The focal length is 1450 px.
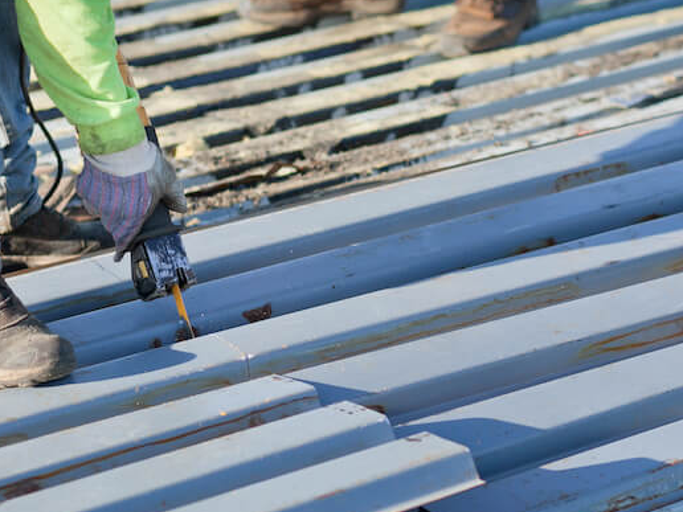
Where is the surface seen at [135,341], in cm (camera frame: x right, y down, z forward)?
(-37, 16, 262)

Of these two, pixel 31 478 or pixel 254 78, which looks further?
pixel 254 78

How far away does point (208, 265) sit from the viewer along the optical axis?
2882mm

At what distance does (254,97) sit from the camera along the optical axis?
404cm

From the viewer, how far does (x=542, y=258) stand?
9.36 feet

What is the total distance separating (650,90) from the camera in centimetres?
388

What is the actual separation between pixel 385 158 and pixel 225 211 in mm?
453

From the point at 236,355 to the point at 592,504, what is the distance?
0.68 meters

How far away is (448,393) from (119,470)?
61cm

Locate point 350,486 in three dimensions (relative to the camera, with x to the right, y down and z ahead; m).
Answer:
(0.01, 0.33, 2.04)

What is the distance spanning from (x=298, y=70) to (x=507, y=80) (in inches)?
23.9

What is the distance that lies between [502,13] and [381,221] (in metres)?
1.44

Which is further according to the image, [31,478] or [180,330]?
[180,330]

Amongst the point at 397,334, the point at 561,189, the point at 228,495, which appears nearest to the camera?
the point at 228,495

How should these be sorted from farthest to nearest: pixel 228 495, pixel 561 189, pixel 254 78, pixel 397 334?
pixel 254 78 > pixel 561 189 > pixel 397 334 > pixel 228 495

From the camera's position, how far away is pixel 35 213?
304cm

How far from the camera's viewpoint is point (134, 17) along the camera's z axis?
15.4 ft

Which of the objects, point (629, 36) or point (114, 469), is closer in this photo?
point (114, 469)

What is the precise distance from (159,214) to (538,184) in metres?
1.03

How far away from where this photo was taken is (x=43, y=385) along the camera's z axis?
2.41 meters

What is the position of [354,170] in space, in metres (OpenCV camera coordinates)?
(0.03, -0.21, 3.55)

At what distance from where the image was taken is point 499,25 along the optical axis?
4235mm

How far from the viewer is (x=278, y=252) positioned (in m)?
2.94
